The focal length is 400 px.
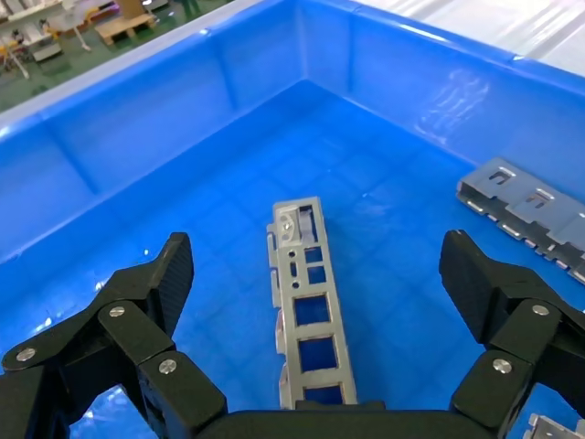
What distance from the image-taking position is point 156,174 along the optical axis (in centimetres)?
29.0

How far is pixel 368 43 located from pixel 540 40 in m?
0.210

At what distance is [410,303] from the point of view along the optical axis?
204 millimetres

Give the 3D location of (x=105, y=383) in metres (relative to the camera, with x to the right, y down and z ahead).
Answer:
(-0.051, 0.045, 0.108)

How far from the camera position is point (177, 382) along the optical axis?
0.274 feet

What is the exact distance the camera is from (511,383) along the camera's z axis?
0.081m

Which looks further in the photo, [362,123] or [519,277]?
[362,123]

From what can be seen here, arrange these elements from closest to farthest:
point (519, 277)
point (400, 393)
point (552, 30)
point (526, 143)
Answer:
1. point (519, 277)
2. point (400, 393)
3. point (526, 143)
4. point (552, 30)

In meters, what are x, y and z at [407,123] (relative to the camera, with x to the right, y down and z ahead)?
(0.081, -0.069, 0.284)

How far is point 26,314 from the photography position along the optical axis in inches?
9.00

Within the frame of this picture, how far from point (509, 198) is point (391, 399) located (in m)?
0.127

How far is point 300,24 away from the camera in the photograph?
0.313m

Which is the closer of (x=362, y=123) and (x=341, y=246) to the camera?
(x=341, y=246)

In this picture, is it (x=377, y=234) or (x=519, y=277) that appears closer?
(x=519, y=277)

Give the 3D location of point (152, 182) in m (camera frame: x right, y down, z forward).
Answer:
(-0.101, -0.027, 0.286)

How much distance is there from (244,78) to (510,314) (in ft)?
0.834

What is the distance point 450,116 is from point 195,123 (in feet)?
0.585

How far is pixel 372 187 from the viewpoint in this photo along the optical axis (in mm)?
257

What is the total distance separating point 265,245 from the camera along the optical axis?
0.782 ft

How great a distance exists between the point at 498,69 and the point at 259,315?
186 millimetres

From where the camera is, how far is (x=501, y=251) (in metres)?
0.217

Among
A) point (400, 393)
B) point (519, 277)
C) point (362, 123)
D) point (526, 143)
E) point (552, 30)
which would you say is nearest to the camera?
point (519, 277)

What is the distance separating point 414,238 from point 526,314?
4.95 inches
